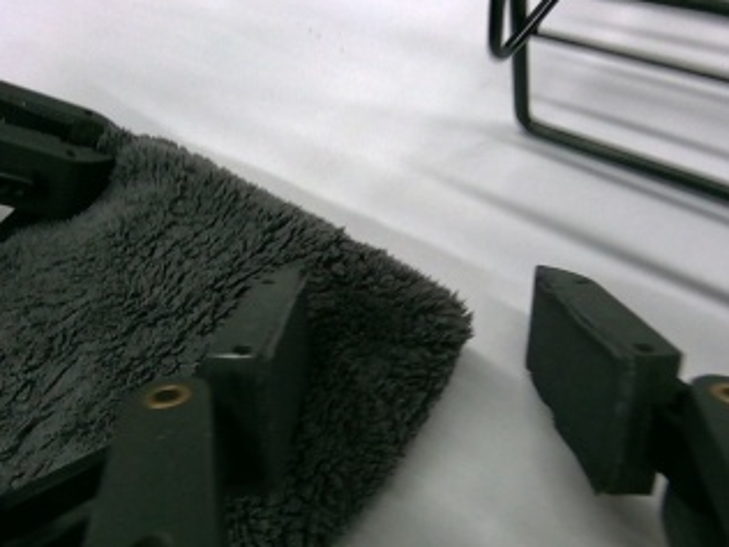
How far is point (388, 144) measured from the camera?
15.6 centimetres

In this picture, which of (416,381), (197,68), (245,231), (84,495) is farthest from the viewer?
(197,68)

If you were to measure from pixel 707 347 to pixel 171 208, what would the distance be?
129 mm

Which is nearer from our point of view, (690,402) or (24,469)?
(690,402)

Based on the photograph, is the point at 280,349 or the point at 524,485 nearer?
the point at 280,349

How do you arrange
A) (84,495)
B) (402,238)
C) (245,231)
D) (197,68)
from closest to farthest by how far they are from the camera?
(84,495), (245,231), (402,238), (197,68)

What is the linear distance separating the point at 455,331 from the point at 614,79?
10.5cm

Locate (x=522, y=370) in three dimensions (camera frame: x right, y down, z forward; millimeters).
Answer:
(36, 22, 112)

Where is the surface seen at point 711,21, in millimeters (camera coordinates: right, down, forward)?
(104, -76, 147)

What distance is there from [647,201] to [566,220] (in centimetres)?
2.0

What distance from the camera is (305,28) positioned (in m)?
0.198

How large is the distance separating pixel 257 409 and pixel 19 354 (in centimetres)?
7.7

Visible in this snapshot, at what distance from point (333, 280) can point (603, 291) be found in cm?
4.8

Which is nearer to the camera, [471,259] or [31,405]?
[31,405]

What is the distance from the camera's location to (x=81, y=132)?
0.160m

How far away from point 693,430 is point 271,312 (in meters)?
0.061

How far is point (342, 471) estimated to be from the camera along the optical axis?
8.7cm

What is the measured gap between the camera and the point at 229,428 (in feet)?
0.230

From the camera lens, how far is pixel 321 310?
0.096m

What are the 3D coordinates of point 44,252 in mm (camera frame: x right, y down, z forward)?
(-86, -6, 136)

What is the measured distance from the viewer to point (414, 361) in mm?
90

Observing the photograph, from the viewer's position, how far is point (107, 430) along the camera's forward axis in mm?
97

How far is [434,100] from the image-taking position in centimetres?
16.0
